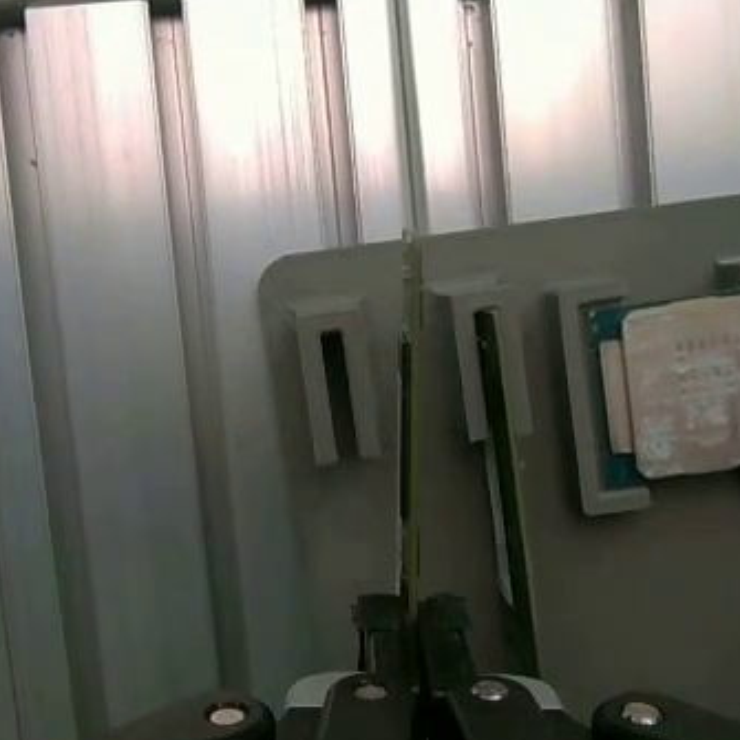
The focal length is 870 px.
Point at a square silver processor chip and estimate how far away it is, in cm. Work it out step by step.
Location: (699, 376)
Opposite edges: (689, 301), (708, 470)
Size in the image = sqrt((708 - 689)**2 + (470 - 301)**2) = 170 px
True size ~ 4.3 cm
Distance from the camera = focal length * true size / size in the image = 870 * 4.3 / 170 = 22.0 cm
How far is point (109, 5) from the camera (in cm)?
22.1
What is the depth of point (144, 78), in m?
0.22
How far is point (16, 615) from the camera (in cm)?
23.1
